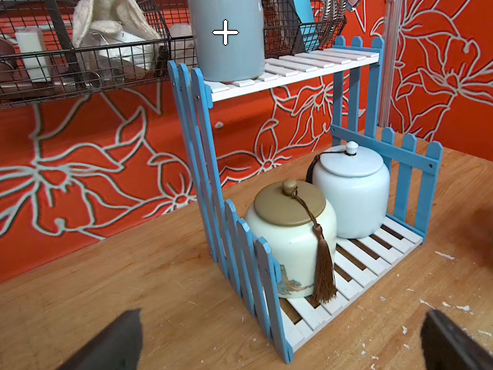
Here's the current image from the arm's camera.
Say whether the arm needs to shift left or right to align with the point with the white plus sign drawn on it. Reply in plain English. From what I can see, left.
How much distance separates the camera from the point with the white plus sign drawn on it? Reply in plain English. Close to 28.1 cm.
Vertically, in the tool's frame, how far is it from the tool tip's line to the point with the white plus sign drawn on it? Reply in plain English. A correction of 6.9 cm up.
